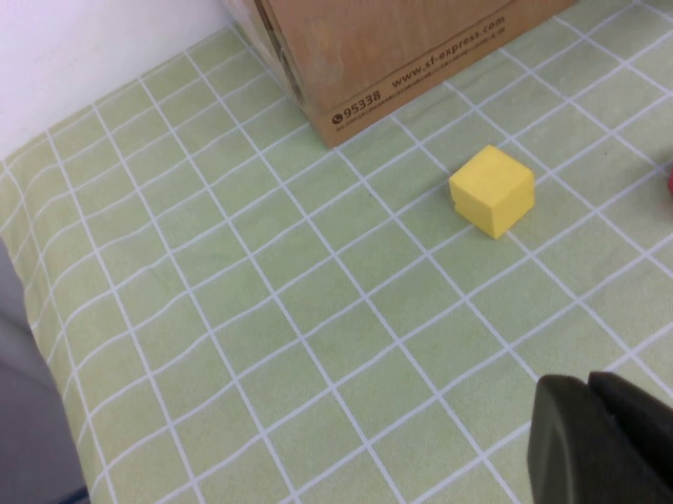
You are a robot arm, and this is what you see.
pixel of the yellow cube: (x=491, y=190)
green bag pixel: Not in view
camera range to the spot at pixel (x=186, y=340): 42.4 centimeters
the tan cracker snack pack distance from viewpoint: No tan cracker snack pack visible
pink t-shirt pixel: Not in frame
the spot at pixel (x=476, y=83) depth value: 47.6 centimeters
